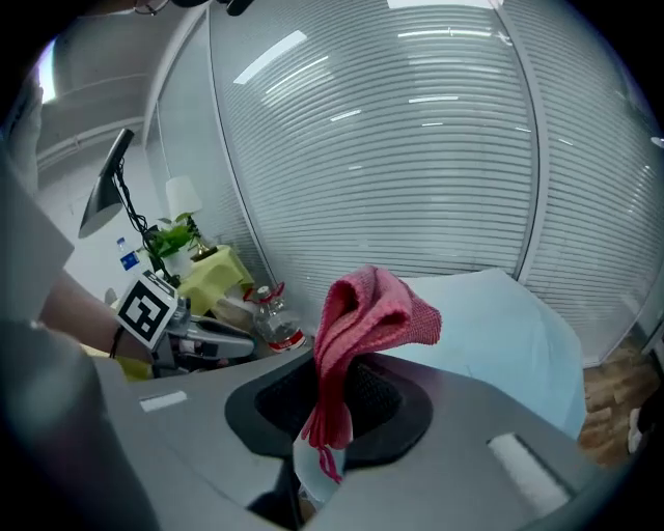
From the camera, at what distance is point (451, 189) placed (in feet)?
1.094

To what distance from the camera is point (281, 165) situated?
1.648 ft

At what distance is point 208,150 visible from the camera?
0.577 m

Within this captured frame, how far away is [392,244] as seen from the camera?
49.8 centimetres

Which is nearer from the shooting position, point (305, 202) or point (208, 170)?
point (305, 202)

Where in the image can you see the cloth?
[368, 310]

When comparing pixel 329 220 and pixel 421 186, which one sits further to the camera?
pixel 329 220

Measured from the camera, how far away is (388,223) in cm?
46.9

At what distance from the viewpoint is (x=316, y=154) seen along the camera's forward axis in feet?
1.432

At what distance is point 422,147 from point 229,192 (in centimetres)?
82.2

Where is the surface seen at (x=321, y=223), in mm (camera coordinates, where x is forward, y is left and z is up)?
(574, 44, 159)

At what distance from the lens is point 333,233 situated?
1.887ft

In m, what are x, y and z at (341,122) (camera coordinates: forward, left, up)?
(0.357, -0.026, 0.410)

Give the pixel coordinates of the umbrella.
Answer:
(499, 320)

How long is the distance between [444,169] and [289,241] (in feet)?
2.025

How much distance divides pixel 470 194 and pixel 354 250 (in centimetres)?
40.8

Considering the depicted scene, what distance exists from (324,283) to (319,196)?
0.395m

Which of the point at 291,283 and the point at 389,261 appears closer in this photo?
the point at 389,261

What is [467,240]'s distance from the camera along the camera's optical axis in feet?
1.229
